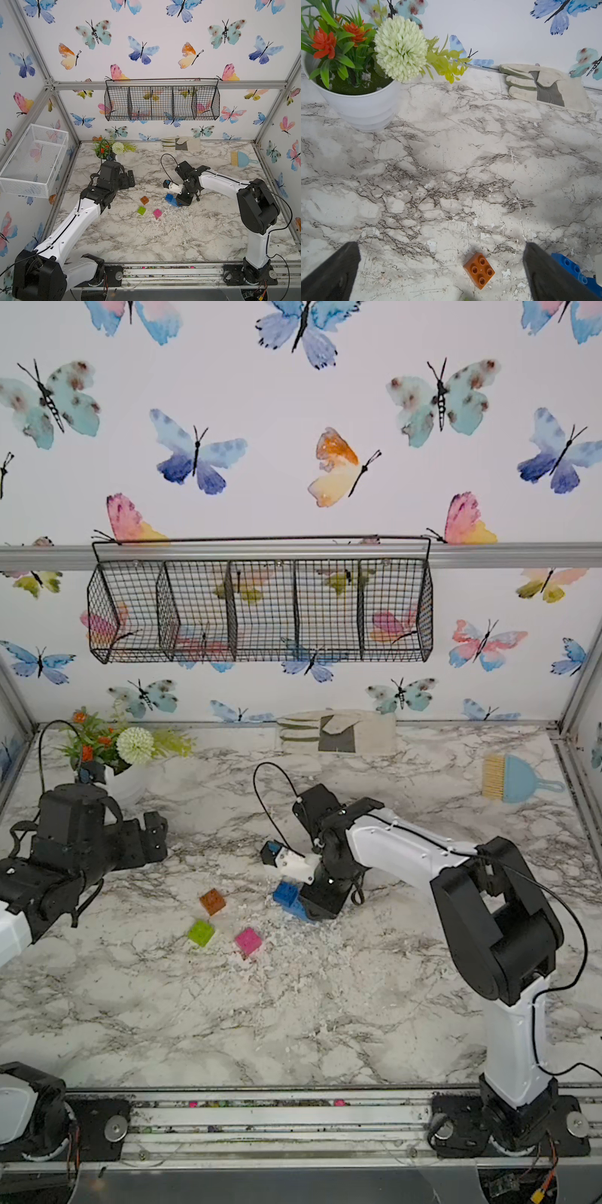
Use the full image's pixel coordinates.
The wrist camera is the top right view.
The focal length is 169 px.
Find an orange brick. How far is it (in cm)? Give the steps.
Position in the image: (480, 270)
Endpoints: (469, 277), (489, 263)
Apparent size = sqrt((489 - 469)^2 + (277 - 263)^2) = 24 px
Real size: about 3.4 cm
Distance = focal length * real size / apparent size = 169 * 3.4 / 24 = 23.9 cm
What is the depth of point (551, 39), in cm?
41.4
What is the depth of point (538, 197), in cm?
32.5
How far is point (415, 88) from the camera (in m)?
0.383
